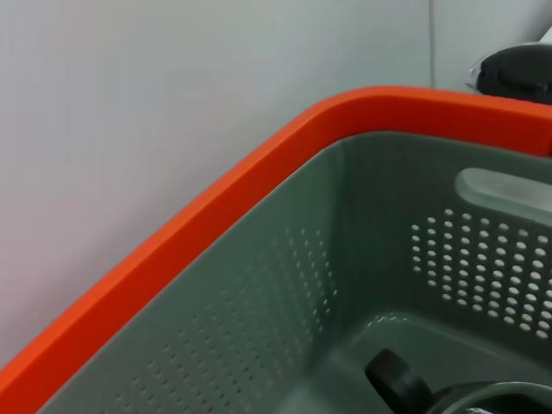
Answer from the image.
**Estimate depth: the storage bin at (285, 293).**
The image puts the storage bin at (285, 293) at a depth of 32.1 cm.

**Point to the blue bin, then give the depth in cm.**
I don't see a blue bin.

